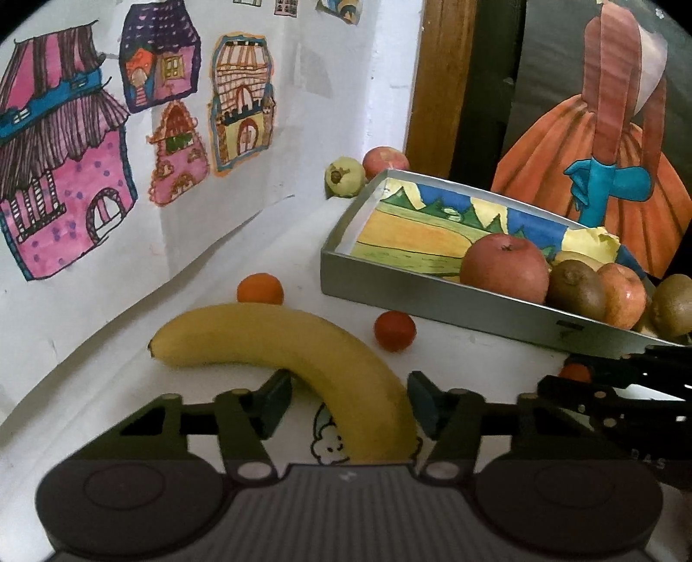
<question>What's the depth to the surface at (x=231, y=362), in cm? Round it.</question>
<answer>18</answer>
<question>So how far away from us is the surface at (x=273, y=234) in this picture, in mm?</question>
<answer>297</answer>
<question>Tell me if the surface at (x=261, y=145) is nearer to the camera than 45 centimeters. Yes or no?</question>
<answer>Yes.</answer>
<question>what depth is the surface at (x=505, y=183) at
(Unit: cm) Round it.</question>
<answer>64</answer>
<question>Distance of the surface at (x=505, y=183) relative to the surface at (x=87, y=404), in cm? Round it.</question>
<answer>79</answer>
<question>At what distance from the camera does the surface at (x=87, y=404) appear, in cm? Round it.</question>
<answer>13</answer>
